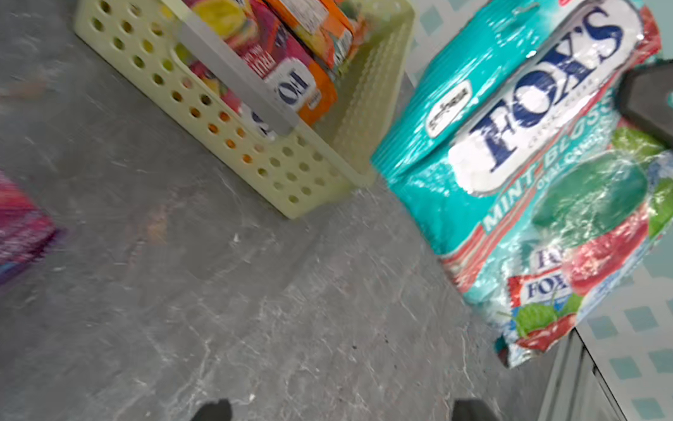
How far from the camera would you say the spot at [159, 164] is in centimeters?
Answer: 27.7
The spot at [529, 297] — depth in centimeters?
Answer: 19.1
If I'm looking through this camera, how far away is the spot at [220, 205] in centimeters?
Answer: 29.7
Between the spot at [159, 164] and the spot at [329, 385], what's the distance in centimeters?
Answer: 18.3
The spot at [329, 385] — depth in centimeters?
Answer: 30.2
Is the spot at [135, 288] or the spot at [235, 152] the nearer one?
Answer: spot at [135, 288]
